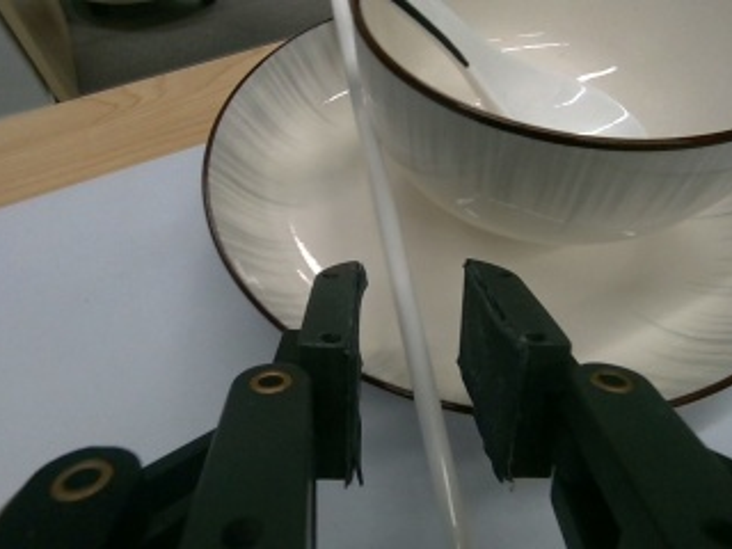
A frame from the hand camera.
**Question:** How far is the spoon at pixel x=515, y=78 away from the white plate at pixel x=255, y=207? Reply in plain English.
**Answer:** Around 8.7 cm, point to point.

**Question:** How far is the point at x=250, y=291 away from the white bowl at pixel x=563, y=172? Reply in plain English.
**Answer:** Around 7.5 cm, point to point.

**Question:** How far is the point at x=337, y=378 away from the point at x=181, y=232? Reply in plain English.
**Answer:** Around 12.3 cm, point to point.

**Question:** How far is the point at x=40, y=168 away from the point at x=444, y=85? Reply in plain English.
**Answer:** Around 19.9 cm, point to point.

